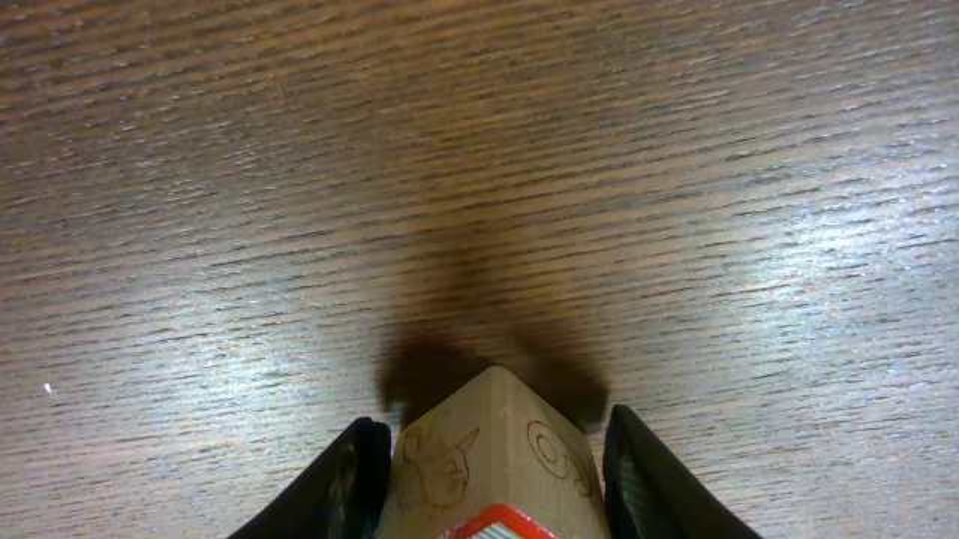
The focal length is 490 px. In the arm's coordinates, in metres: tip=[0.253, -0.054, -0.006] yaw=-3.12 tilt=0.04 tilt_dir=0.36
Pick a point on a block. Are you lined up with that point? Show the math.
Block: pixel (495, 469)
Spot straight below the gripper: (476, 419)
Gap right in the picture ~ 0.004 m
Gap up in the picture ~ 0.015 m (measured parallel to the ground, though from here the point appears below the landing spot)
Picture right, in the arm's axes = (cos(yaw), sin(yaw)) = (cos(-3.12), sin(-3.12)) = (-1.000, -0.022)
Picture up, in the arm's axes = (-sin(yaw), cos(yaw)) = (0.022, -1.000)
Move = gap right * picture right + gap up * picture up = 0.004 * (-1.000, -0.022) + 0.015 * (0.022, -1.000) = (-0.004, -0.015) m
New position = tip + move = (0.253, -0.054) + (-0.004, -0.015) = (0.249, -0.069) m
Length of the move = sqrt((-0.004)**2 + (-0.015)**2) = 0.016 m
Lined up (within 0.02 m)? 0.016 < 0.02, so yes
